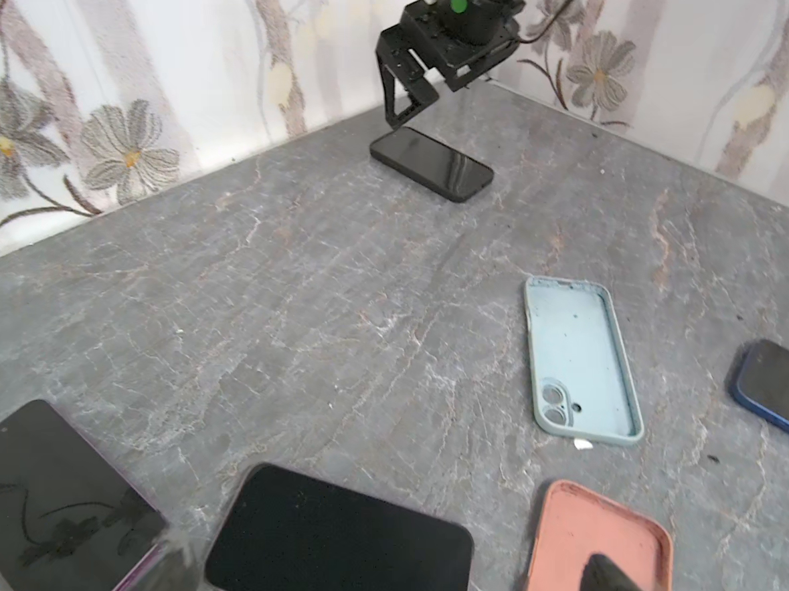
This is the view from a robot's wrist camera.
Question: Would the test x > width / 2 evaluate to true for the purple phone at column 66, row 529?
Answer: no

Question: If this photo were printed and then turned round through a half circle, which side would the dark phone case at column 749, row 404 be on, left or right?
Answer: left

